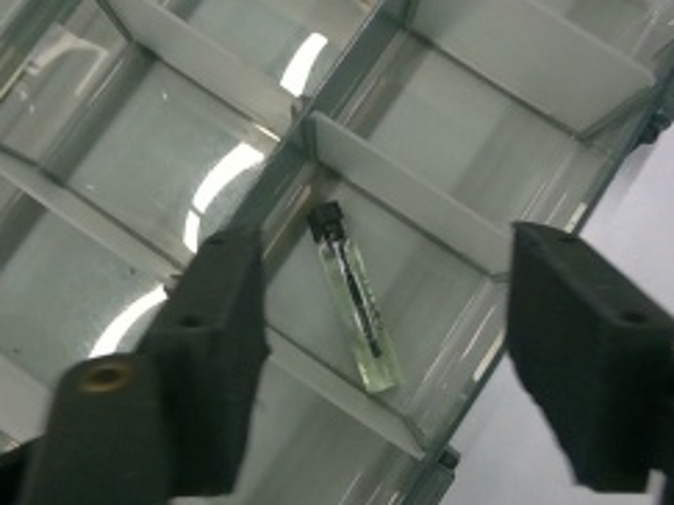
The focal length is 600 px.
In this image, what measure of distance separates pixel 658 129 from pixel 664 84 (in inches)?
0.63

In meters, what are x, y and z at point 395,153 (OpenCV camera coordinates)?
(0.016, -0.028, 0.168)

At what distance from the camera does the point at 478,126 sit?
16.9cm

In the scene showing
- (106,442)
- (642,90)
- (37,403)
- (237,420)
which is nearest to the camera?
(106,442)

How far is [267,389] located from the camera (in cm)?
16.5

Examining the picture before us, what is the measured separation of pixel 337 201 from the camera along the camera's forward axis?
0.541ft

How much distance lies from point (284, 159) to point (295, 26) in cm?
5.4

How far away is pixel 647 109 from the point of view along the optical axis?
13.0 centimetres

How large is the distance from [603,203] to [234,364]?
0.427 ft

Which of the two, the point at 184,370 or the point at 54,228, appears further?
the point at 54,228

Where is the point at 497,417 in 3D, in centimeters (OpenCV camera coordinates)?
(4.3, 4.4, 16.4)

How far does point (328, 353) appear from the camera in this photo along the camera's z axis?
165 millimetres

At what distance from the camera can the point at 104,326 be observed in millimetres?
166

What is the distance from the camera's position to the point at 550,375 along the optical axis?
8.4cm

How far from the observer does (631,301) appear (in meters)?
0.073

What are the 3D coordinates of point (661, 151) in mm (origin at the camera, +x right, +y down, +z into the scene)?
(93, -29, 169)

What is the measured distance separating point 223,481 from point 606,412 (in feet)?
0.154

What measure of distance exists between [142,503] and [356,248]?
0.121 meters

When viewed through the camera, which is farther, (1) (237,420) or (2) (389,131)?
(2) (389,131)

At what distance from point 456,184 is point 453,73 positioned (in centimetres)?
3.2

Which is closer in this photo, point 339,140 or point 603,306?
point 603,306

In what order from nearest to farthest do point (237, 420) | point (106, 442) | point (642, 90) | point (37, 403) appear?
point (106, 442)
point (237, 420)
point (642, 90)
point (37, 403)

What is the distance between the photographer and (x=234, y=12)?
17.2 centimetres
